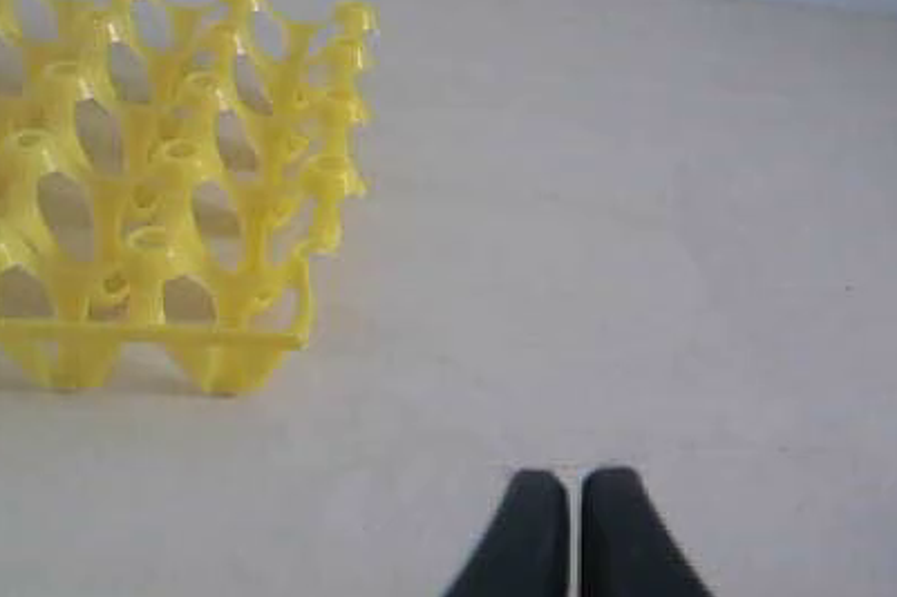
### Left or right: where is the tray at 104,186 relative to the jaws? Use a full sentence.
Relative to the gripper, the tray at 104,186 is on the left.

### How much reach is still needed along the approach axis to get level with the tray at 104,186? In centimeters, please. Use a full sentence.
The gripper's remaining advance to be level with the tray at 104,186 is 28.8 cm.

